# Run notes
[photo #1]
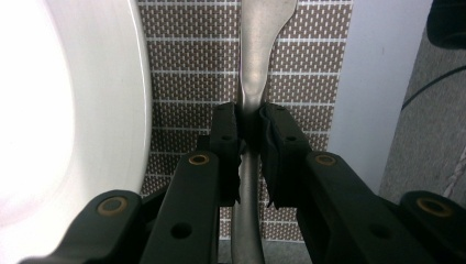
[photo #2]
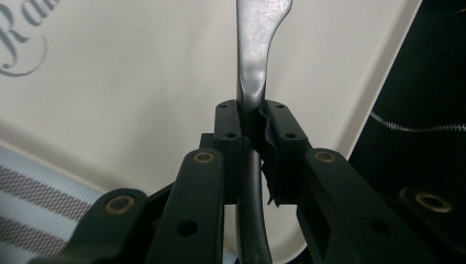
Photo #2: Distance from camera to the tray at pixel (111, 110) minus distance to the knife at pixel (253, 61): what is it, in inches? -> 1.4 inches
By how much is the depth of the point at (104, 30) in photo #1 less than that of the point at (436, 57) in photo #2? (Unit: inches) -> 6.0 inches
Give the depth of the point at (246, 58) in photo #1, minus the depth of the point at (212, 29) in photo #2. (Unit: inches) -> -2.5 inches
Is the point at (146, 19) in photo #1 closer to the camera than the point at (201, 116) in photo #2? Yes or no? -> Yes
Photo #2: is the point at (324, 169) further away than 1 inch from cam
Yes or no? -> Yes
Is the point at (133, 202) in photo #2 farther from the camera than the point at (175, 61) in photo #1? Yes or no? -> No
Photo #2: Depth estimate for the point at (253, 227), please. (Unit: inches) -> 3.8 inches
